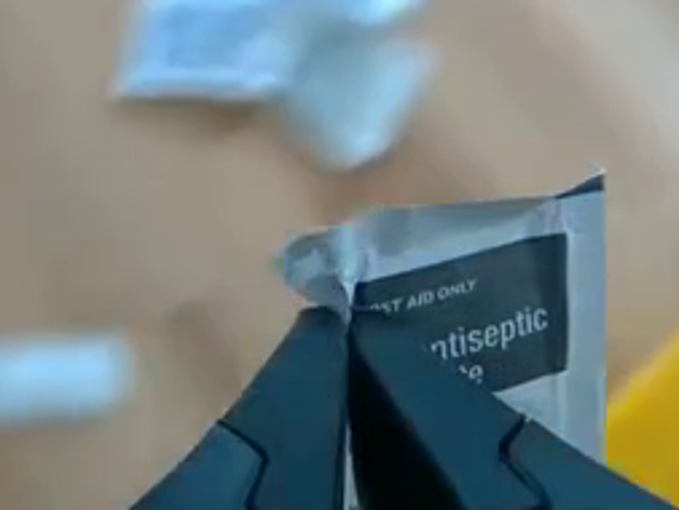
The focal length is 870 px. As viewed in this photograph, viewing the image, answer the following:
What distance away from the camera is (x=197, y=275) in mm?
279

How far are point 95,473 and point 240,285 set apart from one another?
0.072 m

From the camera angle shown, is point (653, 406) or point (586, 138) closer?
point (653, 406)

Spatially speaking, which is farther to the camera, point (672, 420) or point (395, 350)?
point (672, 420)

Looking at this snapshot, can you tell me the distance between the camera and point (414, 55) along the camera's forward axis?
0.329 metres

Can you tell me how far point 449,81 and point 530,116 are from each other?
33mm

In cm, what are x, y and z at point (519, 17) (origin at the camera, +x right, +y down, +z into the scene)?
(7.0, -9.4, 34.6)

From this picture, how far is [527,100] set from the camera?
0.332 meters

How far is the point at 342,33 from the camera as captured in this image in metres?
0.322

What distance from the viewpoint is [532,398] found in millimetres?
127

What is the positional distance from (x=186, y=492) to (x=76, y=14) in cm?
27.5

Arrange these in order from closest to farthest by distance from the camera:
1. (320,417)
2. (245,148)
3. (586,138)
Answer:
1. (320,417)
2. (245,148)
3. (586,138)

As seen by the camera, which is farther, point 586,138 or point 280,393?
point 586,138

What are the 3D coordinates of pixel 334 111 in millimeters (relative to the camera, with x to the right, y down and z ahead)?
(-2, -51, 310)

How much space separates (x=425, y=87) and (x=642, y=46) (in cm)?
9.6

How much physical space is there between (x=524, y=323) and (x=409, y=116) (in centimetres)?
20.2

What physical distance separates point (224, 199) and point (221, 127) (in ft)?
0.092

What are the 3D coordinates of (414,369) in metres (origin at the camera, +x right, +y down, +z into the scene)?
(0.007, 0.011, 0.089)

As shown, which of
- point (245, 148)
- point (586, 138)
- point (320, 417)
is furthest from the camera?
point (586, 138)

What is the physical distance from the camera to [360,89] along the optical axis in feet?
1.038

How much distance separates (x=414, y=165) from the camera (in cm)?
31.2

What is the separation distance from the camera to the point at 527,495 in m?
0.066

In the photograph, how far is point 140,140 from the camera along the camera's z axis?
292 mm
